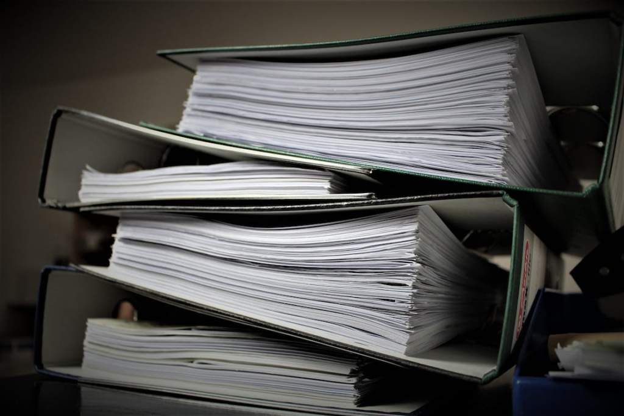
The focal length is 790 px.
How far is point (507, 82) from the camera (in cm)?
42.2
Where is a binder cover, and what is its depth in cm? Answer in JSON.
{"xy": [455, 214], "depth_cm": 45.8}
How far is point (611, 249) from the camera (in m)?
0.43
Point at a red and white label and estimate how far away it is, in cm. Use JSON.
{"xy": [523, 289], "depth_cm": 42.7}
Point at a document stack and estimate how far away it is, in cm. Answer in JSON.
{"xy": [320, 274], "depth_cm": 44.6}
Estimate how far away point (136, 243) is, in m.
0.52
